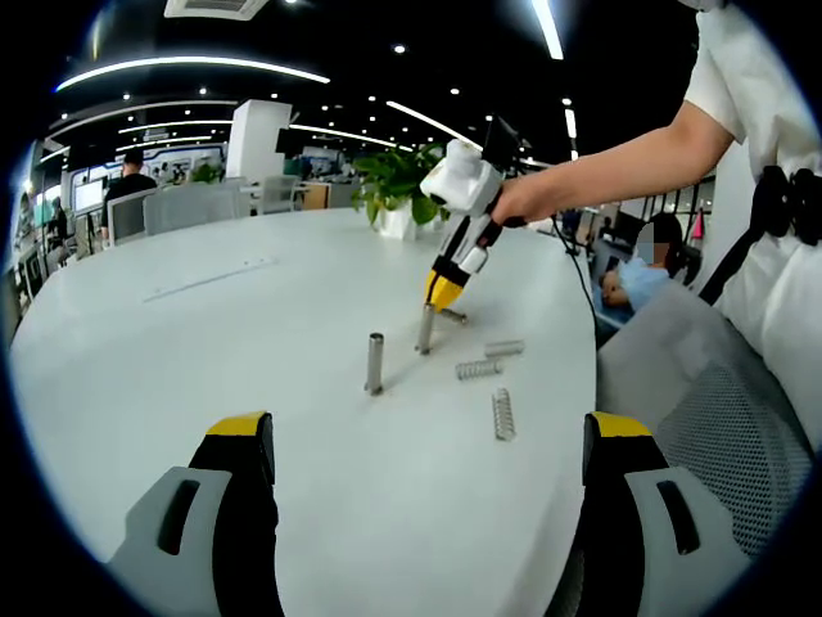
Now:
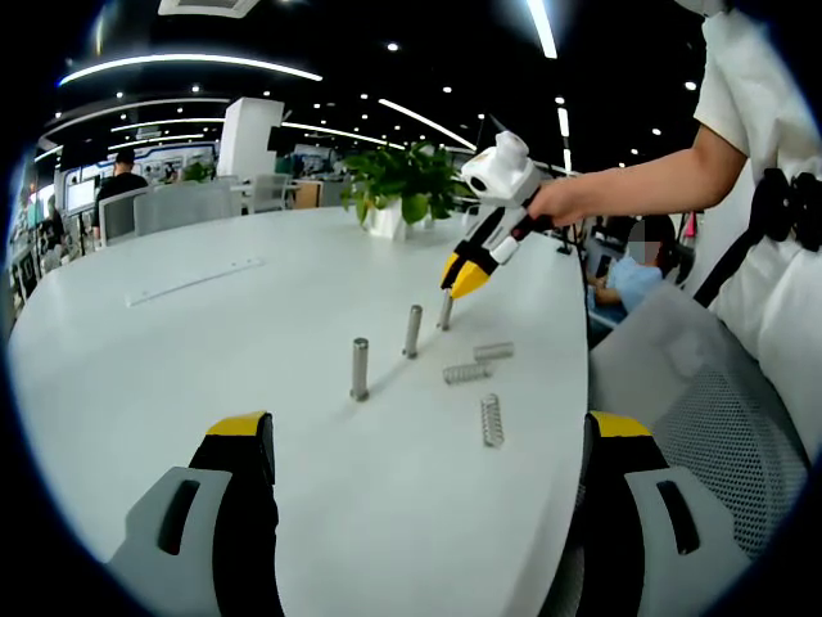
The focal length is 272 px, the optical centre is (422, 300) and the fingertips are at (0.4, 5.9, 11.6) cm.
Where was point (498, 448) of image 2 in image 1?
[509, 442]
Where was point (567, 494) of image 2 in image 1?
[575, 489]
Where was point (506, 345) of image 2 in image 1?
[517, 342]
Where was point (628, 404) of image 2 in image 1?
[635, 402]
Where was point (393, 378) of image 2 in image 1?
[406, 374]
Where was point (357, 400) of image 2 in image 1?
[371, 394]
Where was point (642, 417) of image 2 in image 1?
[646, 415]
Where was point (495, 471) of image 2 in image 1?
[505, 465]
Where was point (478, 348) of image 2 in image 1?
[489, 345]
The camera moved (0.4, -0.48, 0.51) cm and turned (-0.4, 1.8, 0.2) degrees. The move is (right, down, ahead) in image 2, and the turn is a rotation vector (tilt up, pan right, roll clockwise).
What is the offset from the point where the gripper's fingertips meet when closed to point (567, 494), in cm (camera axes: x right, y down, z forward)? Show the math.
Same point in image 1: (575, 489)
Lens distortion: too large to triangulate
Depth ≈ 14.7 cm
Right of the camera ≈ 11.1 cm
Down from the camera ≈ 15.0 cm
Offset = (right, down, depth) - fingertips = (11.1, 15.0, 14.7) - (0.4, 5.9, 11.6) = (10.7, 9.1, 3.1) cm
Between the fingers? no
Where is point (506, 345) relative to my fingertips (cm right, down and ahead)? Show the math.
Same point in image 1: (517, 342)
Lens distortion: small
With the camera's turn undone = (517, 342) rotated by (0.4, -1.8, -0.2) degrees = (508, 339)
Disparity in y = 339 - 345 = -6 px, too small to triangulate
Depth ≈ 32.2 cm
Right of the camera ≈ 10.4 cm
Down from the camera ≈ 5.5 cm
Offset = (right, down, depth) - fingertips = (10.4, 5.5, 32.2) - (0.4, 5.9, 11.6) = (10.0, -0.4, 20.6) cm
Between the fingers? no
